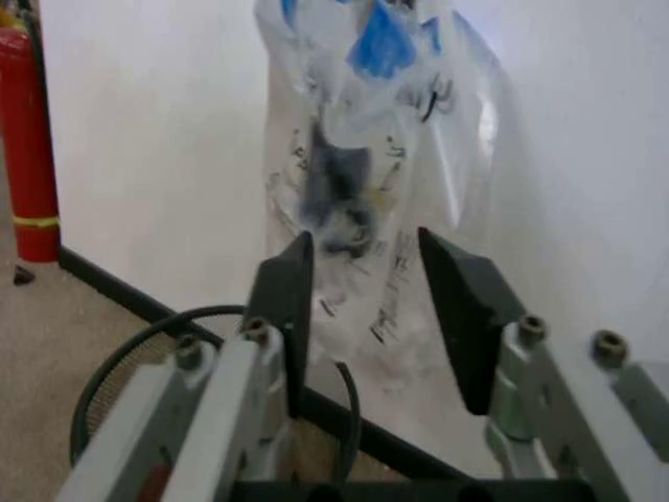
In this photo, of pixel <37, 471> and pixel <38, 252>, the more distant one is pixel <38, 252>.
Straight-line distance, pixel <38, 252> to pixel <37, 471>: 0.574 m.
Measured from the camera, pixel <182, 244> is 0.700 m away.
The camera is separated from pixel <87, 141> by 0.756 m.
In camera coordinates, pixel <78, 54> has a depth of 0.713 m.
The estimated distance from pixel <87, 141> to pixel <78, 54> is 0.136 m.
